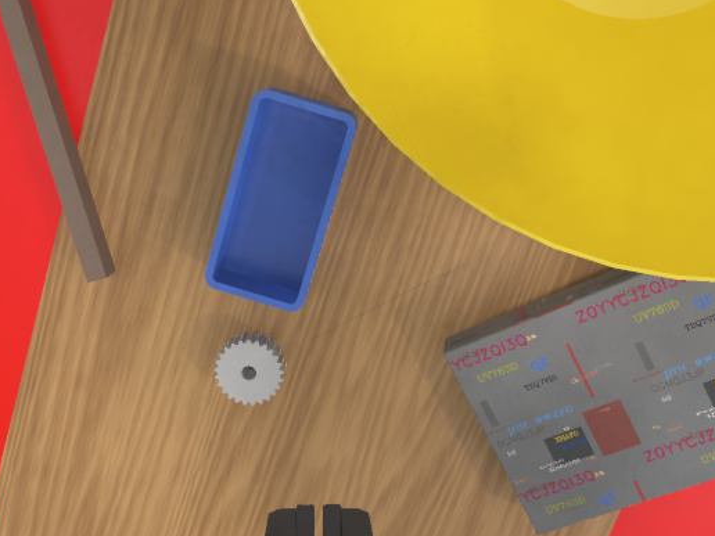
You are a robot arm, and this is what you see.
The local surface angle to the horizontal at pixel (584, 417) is 9°.
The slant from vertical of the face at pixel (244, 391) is 90°.
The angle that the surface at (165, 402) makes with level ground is 0°.
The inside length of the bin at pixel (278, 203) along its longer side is 7.1 centimetres.
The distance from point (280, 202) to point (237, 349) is 6.1 centimetres.
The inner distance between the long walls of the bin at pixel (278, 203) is 3.3 centimetres.
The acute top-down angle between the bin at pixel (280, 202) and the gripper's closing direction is 74°.
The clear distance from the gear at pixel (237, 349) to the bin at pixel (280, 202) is 1.9 centimetres.
